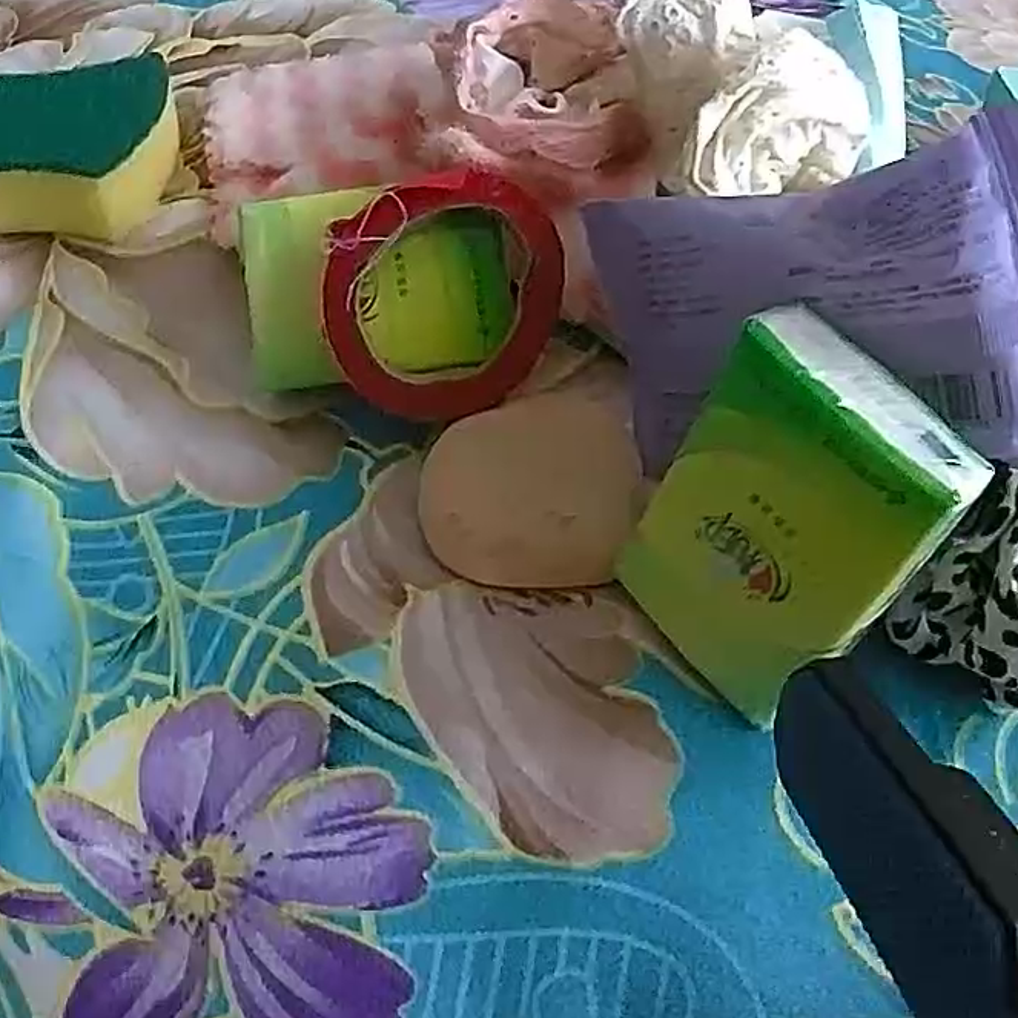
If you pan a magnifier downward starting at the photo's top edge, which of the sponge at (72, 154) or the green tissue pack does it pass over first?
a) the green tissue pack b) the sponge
b
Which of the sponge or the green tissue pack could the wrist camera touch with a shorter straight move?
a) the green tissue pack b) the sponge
a
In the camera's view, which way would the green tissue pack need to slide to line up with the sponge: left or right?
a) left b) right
a
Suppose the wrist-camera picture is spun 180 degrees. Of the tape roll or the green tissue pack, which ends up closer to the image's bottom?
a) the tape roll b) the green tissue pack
a
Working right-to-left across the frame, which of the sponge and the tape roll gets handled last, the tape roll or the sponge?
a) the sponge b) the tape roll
a
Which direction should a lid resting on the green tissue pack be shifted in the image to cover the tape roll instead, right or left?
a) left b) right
a
